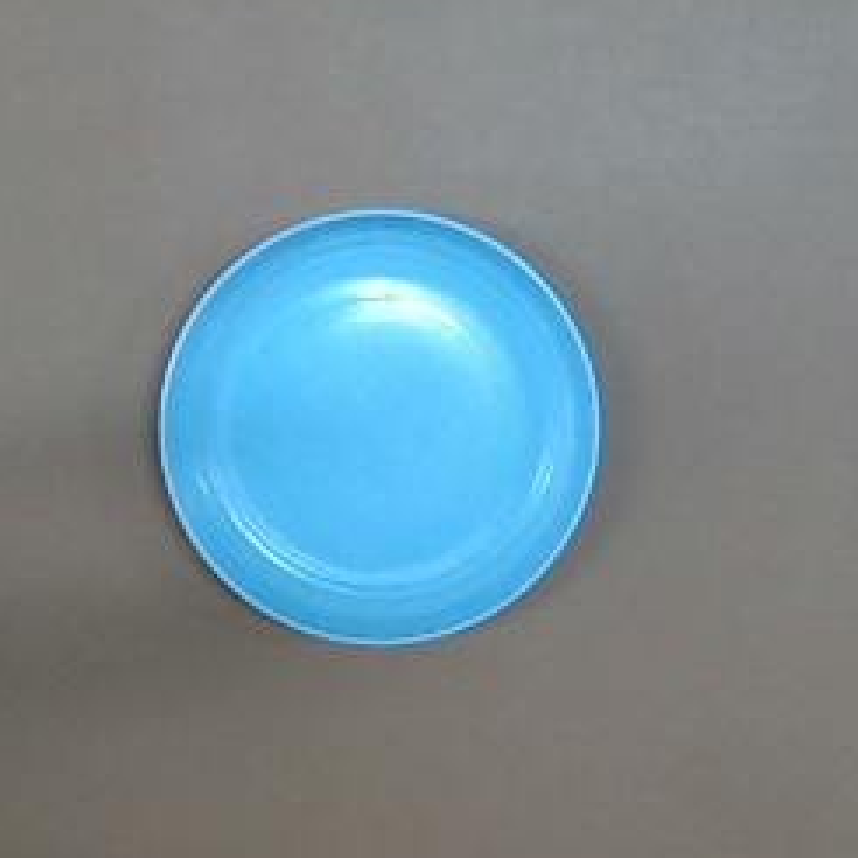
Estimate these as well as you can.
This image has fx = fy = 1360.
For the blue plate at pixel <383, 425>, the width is 7.8 inches.
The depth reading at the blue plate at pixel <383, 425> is 24.6 inches.
